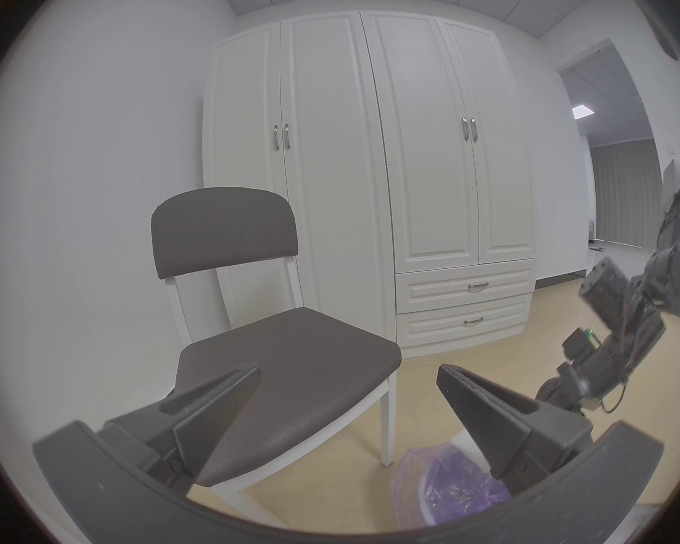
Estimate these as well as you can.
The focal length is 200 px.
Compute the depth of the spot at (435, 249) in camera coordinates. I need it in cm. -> 77.3 cm
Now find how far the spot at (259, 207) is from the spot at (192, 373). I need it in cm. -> 42.8 cm
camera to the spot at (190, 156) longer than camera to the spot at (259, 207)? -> Yes
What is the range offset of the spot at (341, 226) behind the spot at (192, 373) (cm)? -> 47.3 cm
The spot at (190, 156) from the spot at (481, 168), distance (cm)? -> 149.3 cm
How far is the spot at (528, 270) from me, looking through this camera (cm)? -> 75.9 cm
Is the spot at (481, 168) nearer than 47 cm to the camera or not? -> No
